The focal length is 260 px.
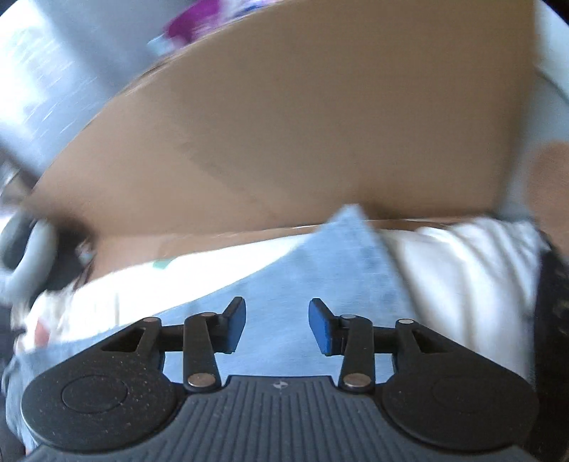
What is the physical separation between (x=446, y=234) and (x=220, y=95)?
186 mm

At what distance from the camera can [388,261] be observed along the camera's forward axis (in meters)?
0.18

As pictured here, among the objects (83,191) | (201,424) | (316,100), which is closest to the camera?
(201,424)

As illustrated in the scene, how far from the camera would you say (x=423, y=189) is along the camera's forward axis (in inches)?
6.71

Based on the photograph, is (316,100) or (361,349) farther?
(316,100)

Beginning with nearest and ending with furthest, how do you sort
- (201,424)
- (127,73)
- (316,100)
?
(201,424) → (316,100) → (127,73)

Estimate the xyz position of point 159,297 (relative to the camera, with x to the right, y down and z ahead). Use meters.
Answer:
(-0.156, 0.070, 0.303)

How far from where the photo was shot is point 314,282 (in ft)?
0.71

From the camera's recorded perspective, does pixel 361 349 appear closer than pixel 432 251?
Yes

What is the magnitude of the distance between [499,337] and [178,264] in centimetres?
34.2

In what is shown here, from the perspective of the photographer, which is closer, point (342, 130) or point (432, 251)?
point (342, 130)

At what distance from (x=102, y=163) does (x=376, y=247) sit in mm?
293

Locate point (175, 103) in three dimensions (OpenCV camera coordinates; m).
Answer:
(-0.065, -0.083, 0.134)

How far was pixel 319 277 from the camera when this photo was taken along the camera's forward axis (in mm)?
216

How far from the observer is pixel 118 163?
0.755ft

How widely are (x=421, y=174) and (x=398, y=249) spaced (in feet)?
0.21

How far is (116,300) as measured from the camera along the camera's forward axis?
0.34 metres

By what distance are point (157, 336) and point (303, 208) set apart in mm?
177

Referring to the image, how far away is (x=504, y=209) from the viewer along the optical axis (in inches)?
6.37

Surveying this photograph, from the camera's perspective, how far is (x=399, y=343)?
2.99 inches

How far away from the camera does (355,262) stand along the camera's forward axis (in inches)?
7.74

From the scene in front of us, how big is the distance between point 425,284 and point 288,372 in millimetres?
124

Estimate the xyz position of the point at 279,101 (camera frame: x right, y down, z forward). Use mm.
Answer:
(-2, -72, 122)
